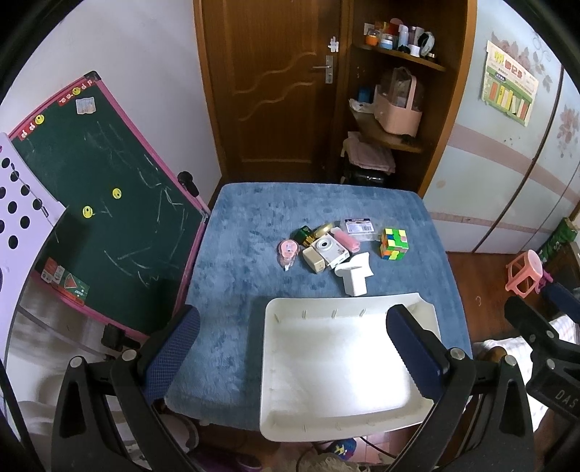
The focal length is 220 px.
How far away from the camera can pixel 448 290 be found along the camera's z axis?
44.2 cm

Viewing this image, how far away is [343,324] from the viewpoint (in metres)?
0.413

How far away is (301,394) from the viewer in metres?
0.332

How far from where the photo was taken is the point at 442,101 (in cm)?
59.3

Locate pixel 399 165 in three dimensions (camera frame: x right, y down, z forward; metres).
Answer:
(0.601, -0.431, 1.080)

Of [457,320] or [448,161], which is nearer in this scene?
[457,320]

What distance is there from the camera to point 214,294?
17.90 inches

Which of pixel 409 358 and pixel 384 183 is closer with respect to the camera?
pixel 409 358

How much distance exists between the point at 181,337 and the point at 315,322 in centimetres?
36.3

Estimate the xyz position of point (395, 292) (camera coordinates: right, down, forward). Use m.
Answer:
(0.233, 0.110, 0.451)

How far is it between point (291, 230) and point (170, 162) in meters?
0.803

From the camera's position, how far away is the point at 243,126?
53.18 inches

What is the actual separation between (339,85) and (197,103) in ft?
2.810

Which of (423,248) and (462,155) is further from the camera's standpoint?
(462,155)

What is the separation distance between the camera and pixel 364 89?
1038 millimetres

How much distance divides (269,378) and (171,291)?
40.4cm

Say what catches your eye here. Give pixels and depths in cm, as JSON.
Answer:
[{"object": "white tray", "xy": [340, 428], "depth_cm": 28.0}, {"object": "cube", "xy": [393, 243], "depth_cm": 47.0}, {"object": "blue fuzzy cloth", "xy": [253, 290], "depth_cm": 46.1}]

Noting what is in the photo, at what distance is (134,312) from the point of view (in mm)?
433
